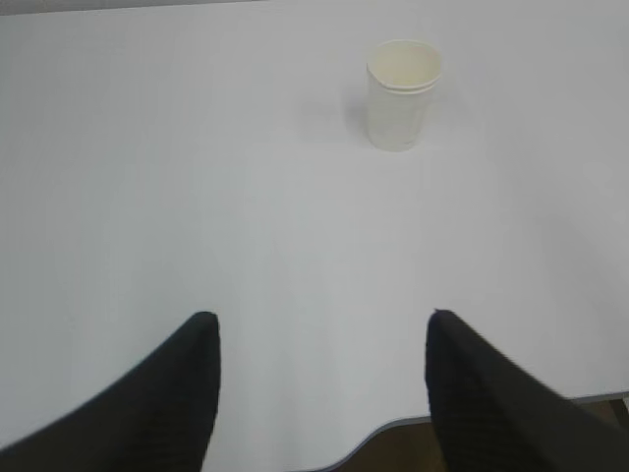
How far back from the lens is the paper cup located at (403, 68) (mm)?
roughly 477 mm
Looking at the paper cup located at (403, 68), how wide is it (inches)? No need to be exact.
roughly 2 in
